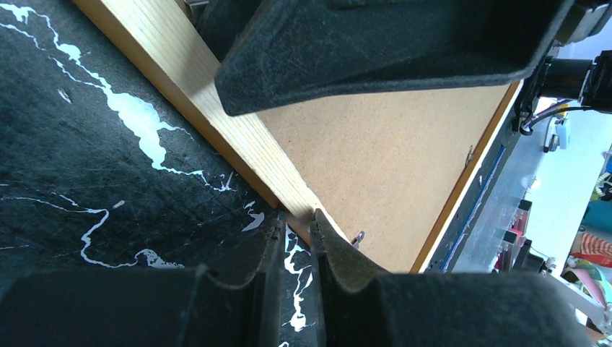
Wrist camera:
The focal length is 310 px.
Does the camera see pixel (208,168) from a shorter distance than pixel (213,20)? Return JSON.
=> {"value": false}
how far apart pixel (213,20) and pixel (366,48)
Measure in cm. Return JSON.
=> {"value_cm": 4.7}
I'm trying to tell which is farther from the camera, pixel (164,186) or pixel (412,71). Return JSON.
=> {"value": "pixel (164,186)"}
